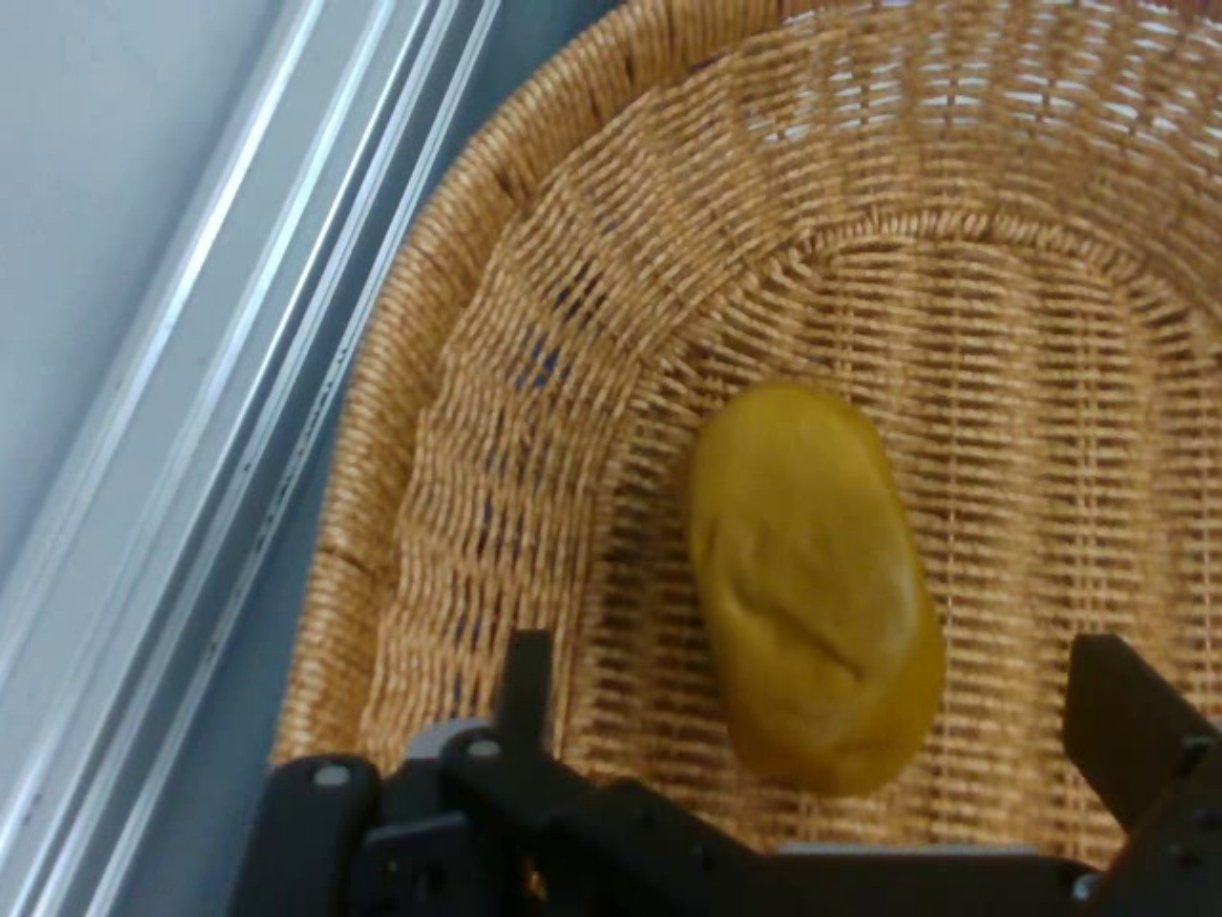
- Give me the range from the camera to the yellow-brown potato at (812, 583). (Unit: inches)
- about 9.2 inches
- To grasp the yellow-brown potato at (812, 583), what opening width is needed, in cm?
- about 4.5 centimeters
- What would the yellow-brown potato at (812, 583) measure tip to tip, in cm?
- about 8.8 centimeters
